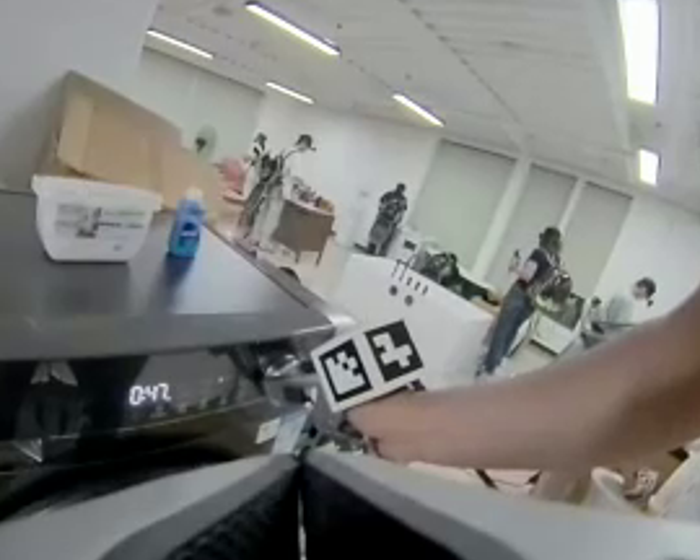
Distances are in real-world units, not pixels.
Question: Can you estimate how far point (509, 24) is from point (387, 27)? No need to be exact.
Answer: About 4 ft, straight-line.

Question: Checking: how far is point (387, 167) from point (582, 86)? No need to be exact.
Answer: I'd say 9 ft.

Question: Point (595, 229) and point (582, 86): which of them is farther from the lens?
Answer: The more distant is point (595, 229).

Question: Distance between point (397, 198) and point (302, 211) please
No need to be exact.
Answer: roughly 4 ft

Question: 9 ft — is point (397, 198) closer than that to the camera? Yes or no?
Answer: no

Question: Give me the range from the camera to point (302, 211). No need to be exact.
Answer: I'd estimate 16 ft.

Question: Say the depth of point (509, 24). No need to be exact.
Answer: The camera is 8 ft from point (509, 24).

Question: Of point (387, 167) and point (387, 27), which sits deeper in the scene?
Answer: That would be point (387, 167).

